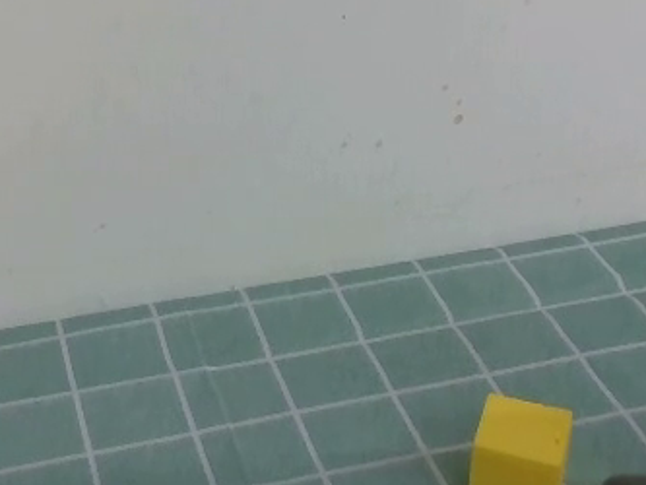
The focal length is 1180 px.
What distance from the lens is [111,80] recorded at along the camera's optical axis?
1.950ft

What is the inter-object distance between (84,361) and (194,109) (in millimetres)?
149

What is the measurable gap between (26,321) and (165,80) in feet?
0.539

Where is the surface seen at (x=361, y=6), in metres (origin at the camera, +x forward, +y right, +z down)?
(0.620, 0.020, -0.123)

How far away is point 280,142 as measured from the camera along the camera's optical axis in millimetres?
650

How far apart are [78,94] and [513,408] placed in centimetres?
26.3

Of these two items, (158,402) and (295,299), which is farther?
(295,299)

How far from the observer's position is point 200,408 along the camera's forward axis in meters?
0.602

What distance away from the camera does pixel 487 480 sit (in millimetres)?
534

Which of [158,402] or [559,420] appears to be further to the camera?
[158,402]

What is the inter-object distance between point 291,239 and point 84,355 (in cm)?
14.0

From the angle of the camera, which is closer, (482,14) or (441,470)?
(441,470)

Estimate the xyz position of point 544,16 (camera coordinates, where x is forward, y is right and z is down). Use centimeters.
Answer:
(66.3, 12.0, -12.4)

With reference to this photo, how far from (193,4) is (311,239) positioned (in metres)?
0.170

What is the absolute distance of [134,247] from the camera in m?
0.657

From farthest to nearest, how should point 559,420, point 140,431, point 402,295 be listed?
1. point 402,295
2. point 140,431
3. point 559,420

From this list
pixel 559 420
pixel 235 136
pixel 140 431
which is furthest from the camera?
pixel 235 136

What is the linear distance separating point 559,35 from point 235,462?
301 millimetres

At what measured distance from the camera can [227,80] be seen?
2.026ft

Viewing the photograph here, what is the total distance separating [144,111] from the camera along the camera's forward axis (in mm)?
611

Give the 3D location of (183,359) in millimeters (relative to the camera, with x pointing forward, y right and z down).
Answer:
(636, -76, 64)

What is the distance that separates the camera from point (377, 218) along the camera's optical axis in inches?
27.72

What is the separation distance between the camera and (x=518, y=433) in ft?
1.749
